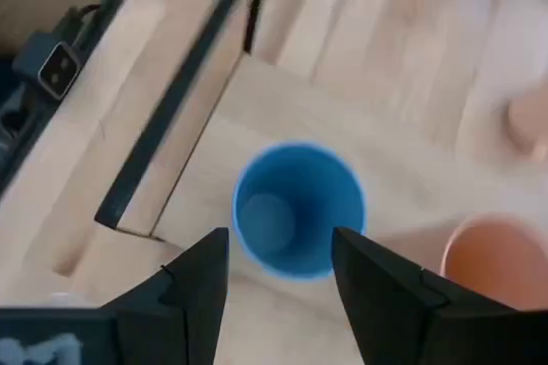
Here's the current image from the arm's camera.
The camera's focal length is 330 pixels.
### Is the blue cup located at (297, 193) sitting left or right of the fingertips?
right

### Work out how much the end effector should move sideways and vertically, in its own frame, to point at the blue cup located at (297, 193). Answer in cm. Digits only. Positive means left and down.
-3.1, 4.7

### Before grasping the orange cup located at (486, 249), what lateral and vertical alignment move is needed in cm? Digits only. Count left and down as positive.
-14.6, 6.0

